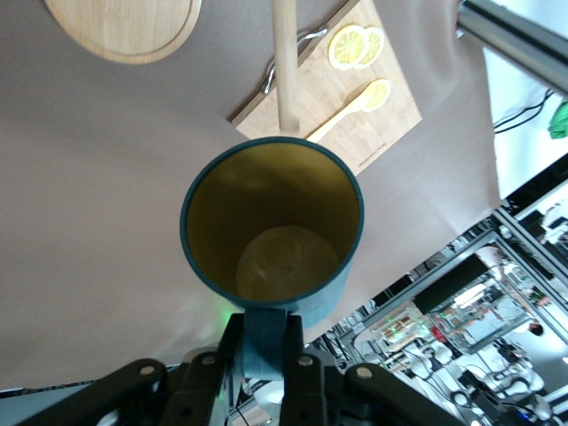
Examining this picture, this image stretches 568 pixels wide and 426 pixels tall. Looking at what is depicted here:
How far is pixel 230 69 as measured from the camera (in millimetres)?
431

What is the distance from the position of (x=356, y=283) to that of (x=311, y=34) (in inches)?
43.35

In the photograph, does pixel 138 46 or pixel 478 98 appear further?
pixel 478 98

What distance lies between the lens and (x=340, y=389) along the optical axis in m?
0.110

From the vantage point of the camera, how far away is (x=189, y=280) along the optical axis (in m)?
0.765

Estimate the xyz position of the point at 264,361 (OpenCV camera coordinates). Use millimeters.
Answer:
(-9, 58, 137)

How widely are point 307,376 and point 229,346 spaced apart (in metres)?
0.036

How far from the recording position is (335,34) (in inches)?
17.45

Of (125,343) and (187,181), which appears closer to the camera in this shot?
(187,181)

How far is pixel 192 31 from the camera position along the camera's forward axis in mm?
376

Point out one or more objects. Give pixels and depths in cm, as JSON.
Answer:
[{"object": "cup", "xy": [270, 222], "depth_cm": 20.6}]

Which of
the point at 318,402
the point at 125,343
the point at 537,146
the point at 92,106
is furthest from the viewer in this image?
the point at 537,146

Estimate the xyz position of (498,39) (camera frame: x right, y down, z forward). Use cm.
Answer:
(30.2, -25.3, 48.7)

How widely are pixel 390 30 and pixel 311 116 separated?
0.165 metres

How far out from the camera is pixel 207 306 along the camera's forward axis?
0.908 m

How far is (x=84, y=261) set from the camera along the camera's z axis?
1.853 ft

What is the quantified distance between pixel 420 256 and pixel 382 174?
862 millimetres

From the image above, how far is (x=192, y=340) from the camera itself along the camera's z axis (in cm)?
103.6
